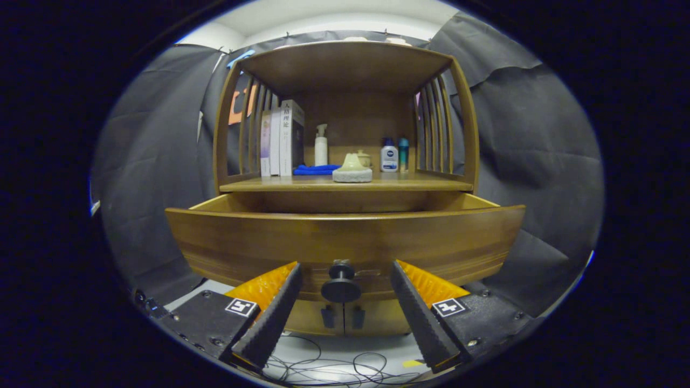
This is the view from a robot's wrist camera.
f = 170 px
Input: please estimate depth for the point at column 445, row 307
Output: 62 mm
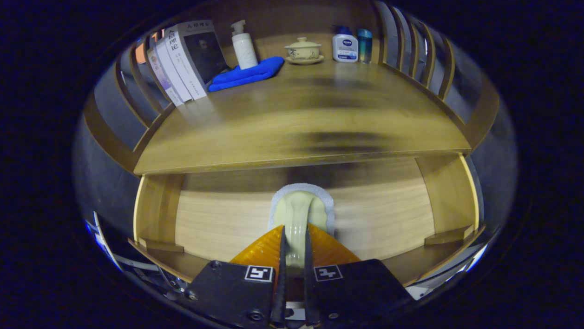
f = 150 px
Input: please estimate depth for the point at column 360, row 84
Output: 180 mm
